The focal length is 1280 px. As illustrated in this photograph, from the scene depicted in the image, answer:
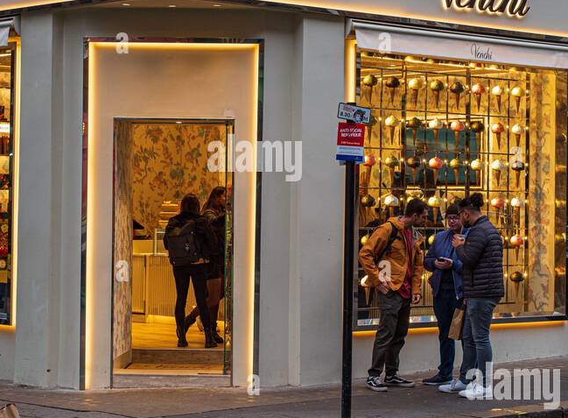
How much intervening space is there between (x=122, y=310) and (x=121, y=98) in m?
2.38

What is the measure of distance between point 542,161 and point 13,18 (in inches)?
286

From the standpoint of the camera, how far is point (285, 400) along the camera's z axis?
13199mm

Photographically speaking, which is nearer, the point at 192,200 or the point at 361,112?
the point at 361,112

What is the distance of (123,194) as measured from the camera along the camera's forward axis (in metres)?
14.4

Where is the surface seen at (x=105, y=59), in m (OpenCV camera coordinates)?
(-1.98, -1.66, 14.13)

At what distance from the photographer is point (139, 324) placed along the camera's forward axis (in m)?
16.2

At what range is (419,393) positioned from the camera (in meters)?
13.7

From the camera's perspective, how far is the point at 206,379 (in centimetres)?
1434

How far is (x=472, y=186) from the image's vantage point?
656 inches

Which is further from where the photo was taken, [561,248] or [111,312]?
[561,248]

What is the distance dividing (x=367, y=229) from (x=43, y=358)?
4082 millimetres

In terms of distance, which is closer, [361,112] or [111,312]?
[361,112]

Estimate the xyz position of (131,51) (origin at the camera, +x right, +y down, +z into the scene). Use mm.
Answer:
(-1686, -1744, 14147)

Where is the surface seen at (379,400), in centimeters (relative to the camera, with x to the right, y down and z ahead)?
(97, 196, 1314)

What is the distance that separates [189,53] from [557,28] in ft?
17.5

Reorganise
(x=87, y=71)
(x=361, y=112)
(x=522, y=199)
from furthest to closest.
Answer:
1. (x=522, y=199)
2. (x=87, y=71)
3. (x=361, y=112)

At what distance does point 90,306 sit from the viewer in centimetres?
1400

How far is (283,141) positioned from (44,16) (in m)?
3.01

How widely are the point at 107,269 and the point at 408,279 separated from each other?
3289mm

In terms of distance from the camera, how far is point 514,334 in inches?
649

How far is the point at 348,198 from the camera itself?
11719mm

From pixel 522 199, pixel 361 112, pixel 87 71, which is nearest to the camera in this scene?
pixel 361 112
